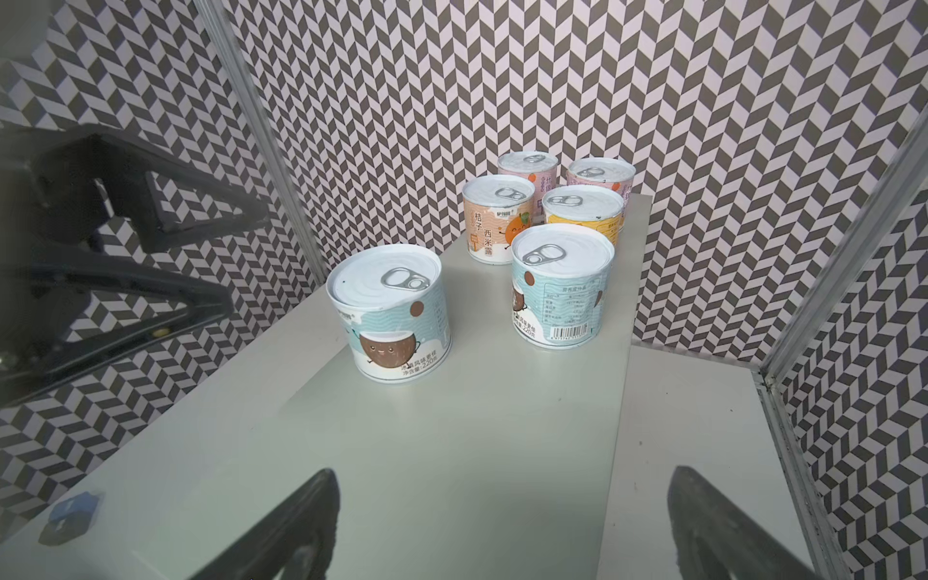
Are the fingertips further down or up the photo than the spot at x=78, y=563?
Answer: Up.
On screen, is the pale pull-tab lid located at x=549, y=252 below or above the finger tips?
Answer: Above.
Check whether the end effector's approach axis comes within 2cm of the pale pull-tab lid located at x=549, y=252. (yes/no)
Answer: No.
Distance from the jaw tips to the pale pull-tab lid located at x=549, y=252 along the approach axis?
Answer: 16.3cm.
